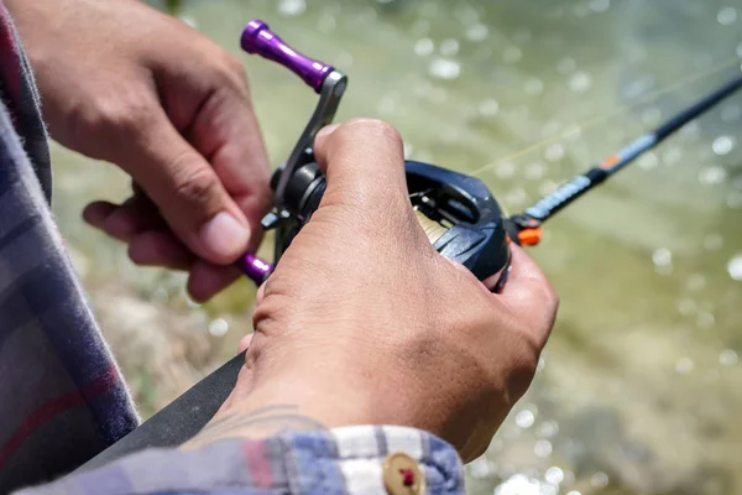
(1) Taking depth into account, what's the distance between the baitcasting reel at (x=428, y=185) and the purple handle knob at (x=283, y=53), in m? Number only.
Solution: 0.061
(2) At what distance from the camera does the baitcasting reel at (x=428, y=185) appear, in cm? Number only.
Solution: 34.0
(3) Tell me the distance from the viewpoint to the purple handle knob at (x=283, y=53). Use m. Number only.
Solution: 0.350
